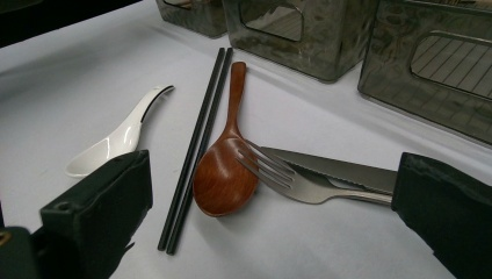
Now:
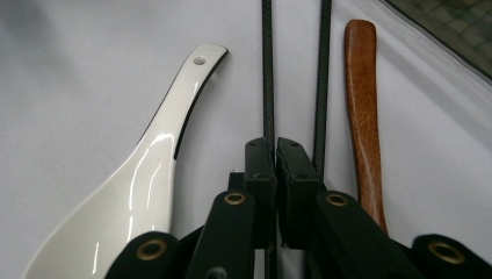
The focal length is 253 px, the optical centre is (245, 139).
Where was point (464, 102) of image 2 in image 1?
[290, 83]
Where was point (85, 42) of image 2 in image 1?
[101, 97]
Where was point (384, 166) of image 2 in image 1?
[248, 113]
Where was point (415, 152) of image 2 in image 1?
[264, 105]
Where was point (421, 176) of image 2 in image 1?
[266, 113]
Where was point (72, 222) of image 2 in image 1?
[90, 151]
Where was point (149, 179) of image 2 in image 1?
[128, 132]
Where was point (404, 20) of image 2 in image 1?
[263, 59]
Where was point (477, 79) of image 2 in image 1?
[297, 74]
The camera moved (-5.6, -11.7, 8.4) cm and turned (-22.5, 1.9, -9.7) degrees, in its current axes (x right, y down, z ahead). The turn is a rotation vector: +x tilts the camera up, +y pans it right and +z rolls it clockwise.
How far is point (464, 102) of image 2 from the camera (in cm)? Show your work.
Match in image 1: (290, 83)
Lens distortion: small
Without the rotation = (290, 83) rotated by (22.5, -1.9, 9.7) degrees = (308, -26)
Parallax in x = 308 − 464 = -156 px
Pixels from centre = 308 − 245 = 63 px
Depth = (focal length × move right − pixels from centre × move ahead) / parallax = (253 × (-5.6) − 63 × 8.4) / (-156) = (-1416.8 − 529.2) / (-156) = -1946 / (-156) = 12.5 cm
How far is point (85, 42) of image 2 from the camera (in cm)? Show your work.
Match in image 1: (101, 97)
Lens distortion: small
Without the rotation = (101, 97) rotated by (22.5, -1.9, 9.7) degrees = (82, -53)
Parallax in y = -53 − 42 = -95 px
Pixels from centre = -53 − 139 = -192 px
Depth = (focal length × move down − pixels from centre × move ahead) / parallax = (253 × (-11.7) − (-192) × 8.4) / (-95) = (-2960.1 − (-1612.8)) / (-95) = -1347.3 / (-95) = 14.2 cm
